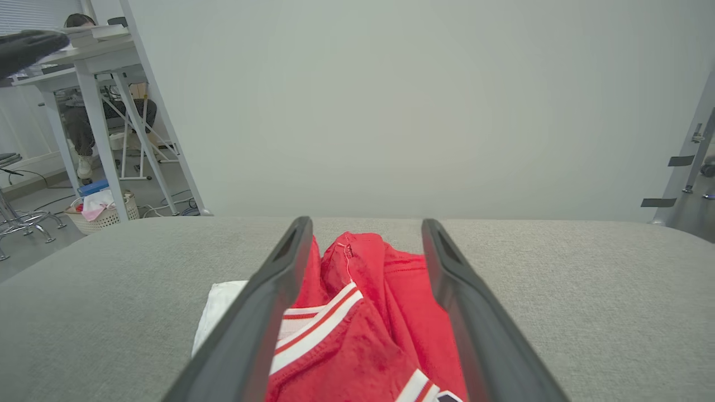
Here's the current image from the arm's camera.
how much further is the laundry basket at x=100, y=210 than the garment at x=363, y=323 from the cam
(A) 3.110 m
(B) 1.069 m
(C) 5.306 m
(D) 1.823 m
(B) 1.069 m
the camera and the surface at x=375, y=282 more than 0.44 m apart?
(A) No
(B) Yes
(A) No
In three-dimensional space, how far apart are the surface at x=68, y=72 and the laundry basket at x=100, y=210?
(A) 1.123 m
(B) 0.623 m
(B) 0.623 m
How far off is the surface at x=629, y=95 from the garment at x=363, y=323?
(A) 0.976 m
(B) 0.420 m
(C) 0.640 m
(C) 0.640 m
Please determine whether the surface at x=68, y=72 is closer to the camera than the surface at x=299, y=264.
(A) No
(B) Yes
(A) No
Along the viewing direction, how far away is the surface at x=629, y=95?
(A) 0.479 m
(B) 1.043 m
(A) 0.479 m
Which one's further back, the surface at x=88, y=363 or the surface at x=306, y=234?
(A) the surface at x=306, y=234
(B) the surface at x=88, y=363
(B) the surface at x=88, y=363
